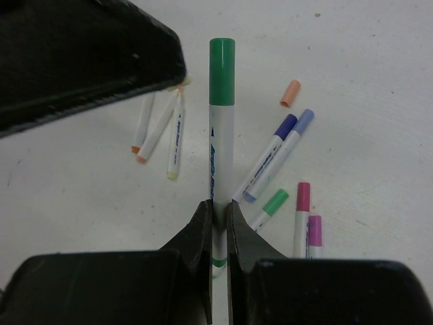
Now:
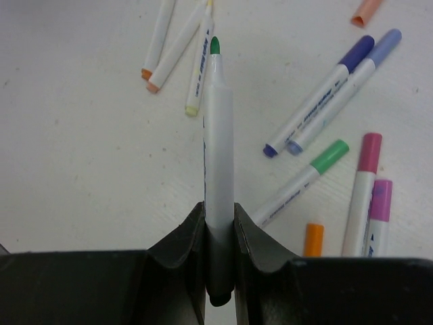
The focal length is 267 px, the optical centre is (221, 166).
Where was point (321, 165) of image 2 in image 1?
[270, 209]
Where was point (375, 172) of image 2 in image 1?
[308, 211]
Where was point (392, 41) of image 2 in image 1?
[308, 117]
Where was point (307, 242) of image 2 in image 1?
hidden
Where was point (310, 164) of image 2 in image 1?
[262, 209]
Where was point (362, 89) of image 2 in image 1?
[293, 150]
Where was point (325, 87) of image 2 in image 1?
[267, 151]
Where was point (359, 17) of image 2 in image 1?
[284, 102]
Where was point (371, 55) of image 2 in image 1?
[295, 128]
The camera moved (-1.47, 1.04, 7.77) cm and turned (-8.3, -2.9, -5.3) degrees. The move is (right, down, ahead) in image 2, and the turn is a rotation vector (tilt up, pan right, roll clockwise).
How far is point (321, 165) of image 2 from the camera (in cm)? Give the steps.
Match in image 1: (270, 209)
Lens distortion: small
Without the rotation = (270, 209) rotated by (8.3, 2.9, 5.3) degrees = (281, 175)
Disparity in x = 281 - 321 = -40 px
Pixels from centre = 281 - 221 = 60 px
Depth = (focal length · move right - pixels from centre · move ahead) / disparity = (267 · (-1.47) - 60 · 7.77) / (-40) = (-392.49 - 466.2) / (-40) = -858.69 / (-40) = 21.5 cm
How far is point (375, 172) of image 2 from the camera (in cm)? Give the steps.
Match in image 1: (308, 211)
Lens distortion: small
Without the rotation = (308, 211) rotated by (8.3, 2.9, 5.3) degrees = (319, 181)
Disparity in x = 319 - 375 = -56 px
Pixels from centre = 319 - 221 = 98 px
Depth = (focal length · move right - pixels from centre · move ahead) / disparity = (267 · (-1.47) - 98 · 7.77) / (-56) = (-392.49 - 761.46) / (-56) = -1153.95 / (-56) = 20.6 cm
